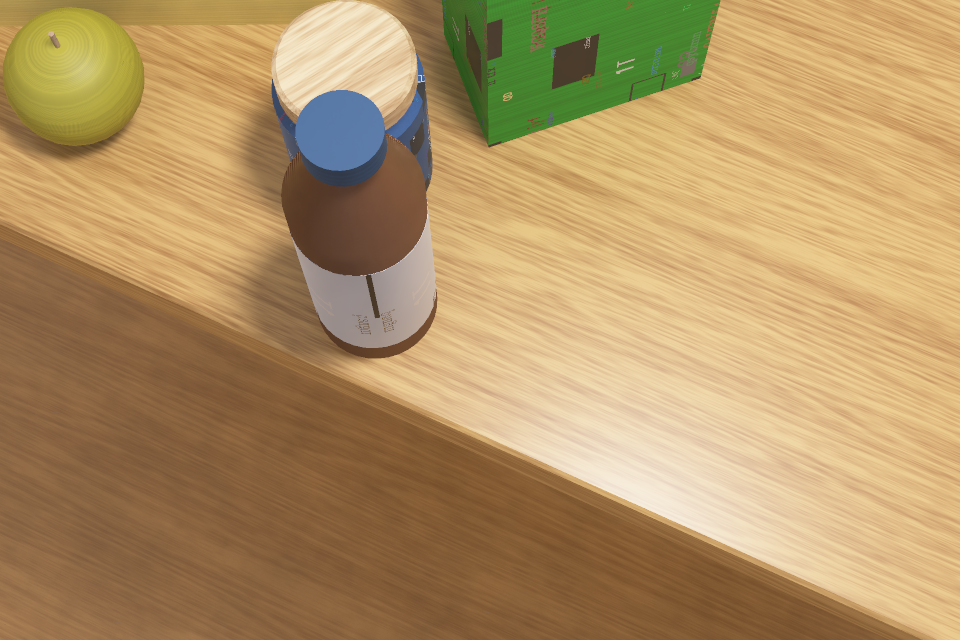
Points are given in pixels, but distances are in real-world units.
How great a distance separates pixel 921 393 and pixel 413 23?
28.4cm

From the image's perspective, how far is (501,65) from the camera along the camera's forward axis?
638 millimetres

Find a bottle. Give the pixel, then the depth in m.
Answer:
[360, 227], 0.552 m

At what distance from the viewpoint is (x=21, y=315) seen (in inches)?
61.30

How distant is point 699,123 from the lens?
0.711 metres

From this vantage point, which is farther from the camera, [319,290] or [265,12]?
[265,12]

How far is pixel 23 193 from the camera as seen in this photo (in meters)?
0.703

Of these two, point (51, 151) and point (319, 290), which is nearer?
point (319, 290)

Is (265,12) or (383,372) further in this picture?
(265,12)

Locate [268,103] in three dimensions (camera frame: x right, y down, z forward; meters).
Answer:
(-0.097, -0.099, 0.716)

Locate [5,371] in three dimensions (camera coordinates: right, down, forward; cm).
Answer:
(-46.7, 5.1, 153.8)

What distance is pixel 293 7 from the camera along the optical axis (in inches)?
28.16

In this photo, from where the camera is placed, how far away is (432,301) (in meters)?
0.661

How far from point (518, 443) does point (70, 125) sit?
0.236m

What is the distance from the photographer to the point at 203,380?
1.533 metres

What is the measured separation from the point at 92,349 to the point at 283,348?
3.005 feet

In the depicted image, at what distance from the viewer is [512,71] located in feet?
2.120

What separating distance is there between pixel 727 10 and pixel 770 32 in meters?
0.023
